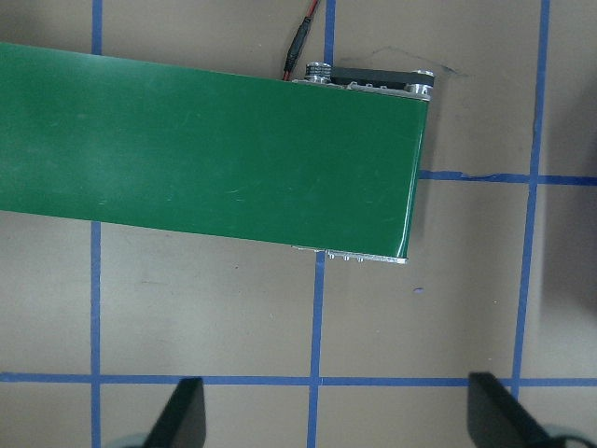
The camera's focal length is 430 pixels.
The estimated depth of point (269, 92) from the camera is 39.9 centimeters.
Relative to the camera, point (520, 328) sits at a depth of 50.9 centimeters.
Point (448, 58) has a depth from the camera of 47.6 centimeters.
From where the picture was taken, point (548, 367) is about 51.6 centimeters away.
Checking point (392, 207) against point (246, 384), the one with less depth is point (392, 207).
A string stretched from point (392, 207) to point (269, 92) would measure 15.8 centimeters.
From the viewpoint of this photo, point (427, 44) is 47.3 centimeters away.
